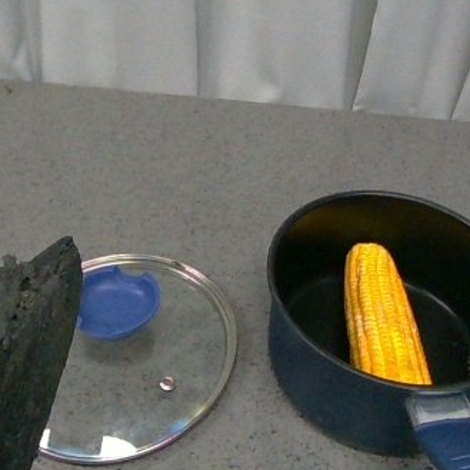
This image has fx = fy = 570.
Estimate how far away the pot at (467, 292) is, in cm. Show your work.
Real size ≈ 17.7 cm
Edges: (391, 455), (405, 195)
Size in the image = √((405 - 391)² + (455 - 195)²) = 260 px
Distance from the camera = focal length × real size / size in the image = 570 × 17.7 / 260 = 38.8 cm
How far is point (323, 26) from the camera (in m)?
0.656
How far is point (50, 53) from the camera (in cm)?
72.2
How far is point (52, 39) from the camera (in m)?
0.710
